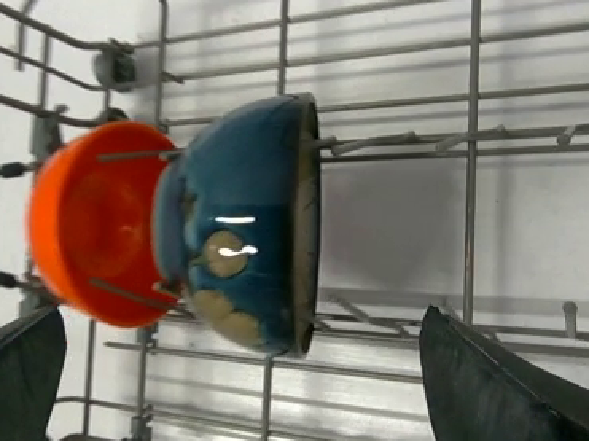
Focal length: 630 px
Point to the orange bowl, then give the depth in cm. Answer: 80,230, 32.1 cm
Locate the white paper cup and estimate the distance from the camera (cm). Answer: I'd need a view that shows the white paper cup, and this one doesn't.
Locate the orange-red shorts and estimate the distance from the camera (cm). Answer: I don't see the orange-red shorts anywhere in the frame.
